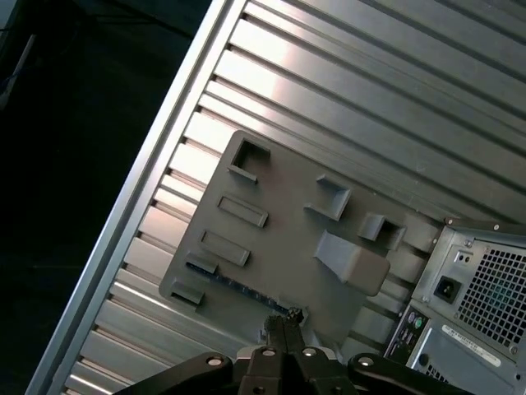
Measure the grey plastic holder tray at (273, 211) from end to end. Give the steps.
Real size ≈ 20.9 cm
Edge pixels: (246, 335), (326, 168)
Apparent size = √((326 − 246)² + (335 − 168)²) = 185 px
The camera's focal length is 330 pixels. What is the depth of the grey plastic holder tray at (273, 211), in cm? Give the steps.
Depth = focal length × real size ÷ apparent size = 330 × 20.9 ÷ 185 = 37.3 cm
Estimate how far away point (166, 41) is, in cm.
119.1
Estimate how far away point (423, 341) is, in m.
0.313
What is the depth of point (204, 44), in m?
0.372
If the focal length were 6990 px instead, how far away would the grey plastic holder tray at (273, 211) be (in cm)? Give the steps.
Depth = focal length × real size ÷ apparent size = 6990 × 20.9 ÷ 185 = 789.7 cm
